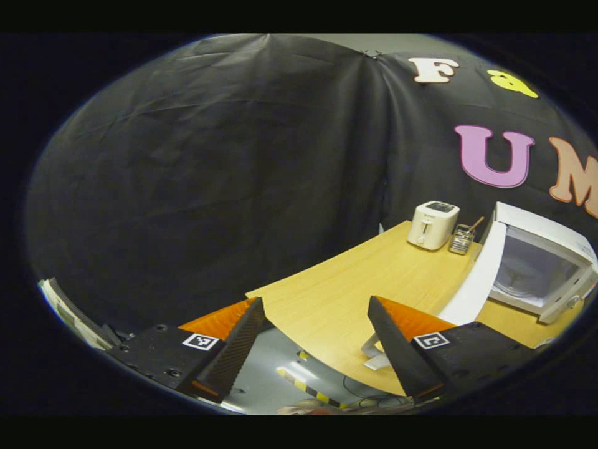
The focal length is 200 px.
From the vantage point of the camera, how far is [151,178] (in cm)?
40.1

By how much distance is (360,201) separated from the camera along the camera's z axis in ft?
2.568

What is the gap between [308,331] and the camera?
0.992ft

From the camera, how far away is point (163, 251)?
0.476 metres

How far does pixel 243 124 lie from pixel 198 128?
5.09 inches

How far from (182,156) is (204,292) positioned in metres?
0.481

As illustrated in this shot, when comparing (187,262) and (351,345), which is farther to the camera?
(187,262)

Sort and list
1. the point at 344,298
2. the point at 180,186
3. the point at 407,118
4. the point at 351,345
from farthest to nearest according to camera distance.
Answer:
the point at 407,118 > the point at 180,186 > the point at 344,298 > the point at 351,345

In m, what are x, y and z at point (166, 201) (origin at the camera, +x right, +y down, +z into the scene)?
(-0.356, -0.069, 0.444)

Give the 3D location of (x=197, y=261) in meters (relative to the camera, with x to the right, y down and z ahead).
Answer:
(-0.313, 0.125, 0.542)

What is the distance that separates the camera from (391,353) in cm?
8.1

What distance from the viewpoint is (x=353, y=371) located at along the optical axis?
0.702ft

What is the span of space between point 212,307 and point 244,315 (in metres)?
0.639

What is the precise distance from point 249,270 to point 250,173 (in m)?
0.355

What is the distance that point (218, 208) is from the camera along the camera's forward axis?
1.734 ft

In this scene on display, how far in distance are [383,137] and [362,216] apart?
400mm

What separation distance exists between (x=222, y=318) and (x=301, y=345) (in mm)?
240

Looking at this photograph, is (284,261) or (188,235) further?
(284,261)

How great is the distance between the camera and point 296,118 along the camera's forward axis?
54.3 centimetres

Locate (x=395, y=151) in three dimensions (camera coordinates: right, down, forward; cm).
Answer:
(40.3, -35.6, 72.5)

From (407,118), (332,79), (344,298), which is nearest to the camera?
(344,298)

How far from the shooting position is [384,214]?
0.869 meters
